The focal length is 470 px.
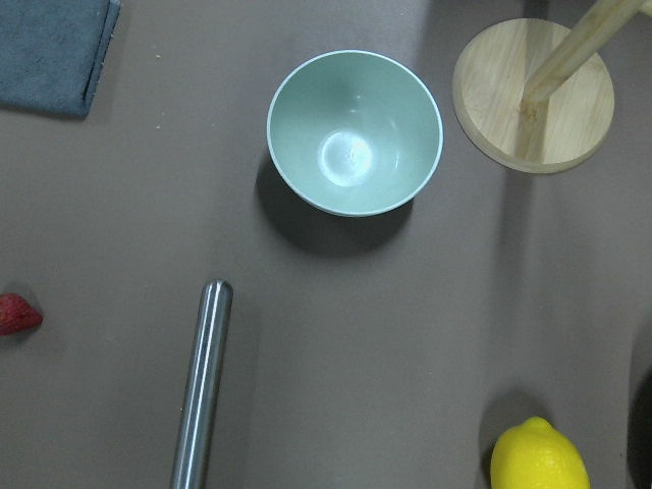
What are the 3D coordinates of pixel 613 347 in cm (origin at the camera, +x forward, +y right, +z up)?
(39.3, 24.0, -8.8)

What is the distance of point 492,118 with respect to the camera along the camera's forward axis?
1.368 feet

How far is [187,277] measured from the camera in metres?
0.38

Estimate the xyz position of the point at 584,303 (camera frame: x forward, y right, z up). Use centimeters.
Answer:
(39.9, 21.8, -5.1)

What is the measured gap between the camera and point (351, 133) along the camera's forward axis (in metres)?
0.41

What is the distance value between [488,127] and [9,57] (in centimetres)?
41.7

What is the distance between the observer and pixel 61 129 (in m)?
0.40

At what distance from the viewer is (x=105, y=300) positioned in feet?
1.23

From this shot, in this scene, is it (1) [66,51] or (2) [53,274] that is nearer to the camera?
(2) [53,274]

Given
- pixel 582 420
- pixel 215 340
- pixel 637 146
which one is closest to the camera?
pixel 215 340

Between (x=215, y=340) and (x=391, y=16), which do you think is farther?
(x=391, y=16)

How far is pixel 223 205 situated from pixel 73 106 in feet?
0.49

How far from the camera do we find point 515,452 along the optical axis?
1.070 ft

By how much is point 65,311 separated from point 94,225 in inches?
2.80

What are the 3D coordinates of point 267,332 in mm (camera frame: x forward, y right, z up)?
(376, -48, -72)

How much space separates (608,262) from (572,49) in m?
0.18

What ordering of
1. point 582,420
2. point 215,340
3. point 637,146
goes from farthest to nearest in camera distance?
1. point 637,146
2. point 582,420
3. point 215,340

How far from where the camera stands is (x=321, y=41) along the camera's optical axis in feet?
1.42

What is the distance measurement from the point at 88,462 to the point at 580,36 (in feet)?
1.57

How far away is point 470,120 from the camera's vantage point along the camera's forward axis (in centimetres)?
41.6

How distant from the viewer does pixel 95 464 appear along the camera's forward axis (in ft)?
1.15

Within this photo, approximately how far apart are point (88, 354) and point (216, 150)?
0.19m
